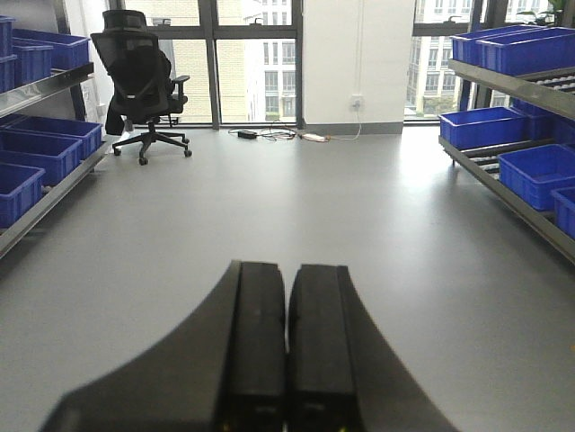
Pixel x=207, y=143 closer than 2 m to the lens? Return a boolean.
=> False
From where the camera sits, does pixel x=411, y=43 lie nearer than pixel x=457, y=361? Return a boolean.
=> False
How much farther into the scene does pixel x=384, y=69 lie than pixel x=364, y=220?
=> 1.44 m
